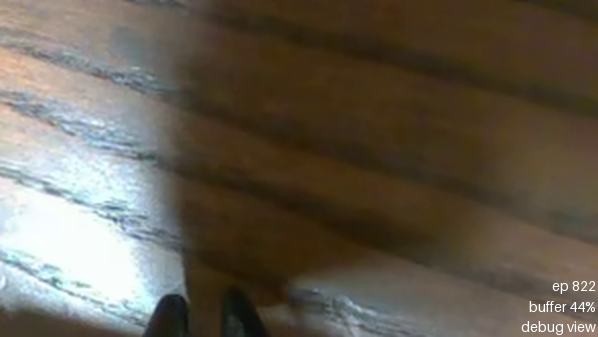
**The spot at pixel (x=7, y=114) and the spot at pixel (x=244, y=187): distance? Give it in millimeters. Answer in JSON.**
{"estimate_mm": 39}

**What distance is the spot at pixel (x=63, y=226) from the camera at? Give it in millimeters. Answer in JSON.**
{"estimate_mm": 102}

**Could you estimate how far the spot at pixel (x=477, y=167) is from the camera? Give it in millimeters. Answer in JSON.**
{"estimate_mm": 100}

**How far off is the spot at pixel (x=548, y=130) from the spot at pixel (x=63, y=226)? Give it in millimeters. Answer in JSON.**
{"estimate_mm": 73}

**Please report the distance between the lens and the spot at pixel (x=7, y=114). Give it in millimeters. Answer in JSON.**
{"estimate_mm": 97}

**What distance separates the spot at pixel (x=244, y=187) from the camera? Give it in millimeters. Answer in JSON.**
{"estimate_mm": 100}

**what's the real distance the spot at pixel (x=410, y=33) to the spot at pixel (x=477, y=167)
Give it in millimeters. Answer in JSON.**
{"estimate_mm": 22}

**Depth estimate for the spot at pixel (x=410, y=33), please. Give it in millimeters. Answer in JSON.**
{"estimate_mm": 94}

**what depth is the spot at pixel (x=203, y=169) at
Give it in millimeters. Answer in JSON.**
{"estimate_mm": 100}

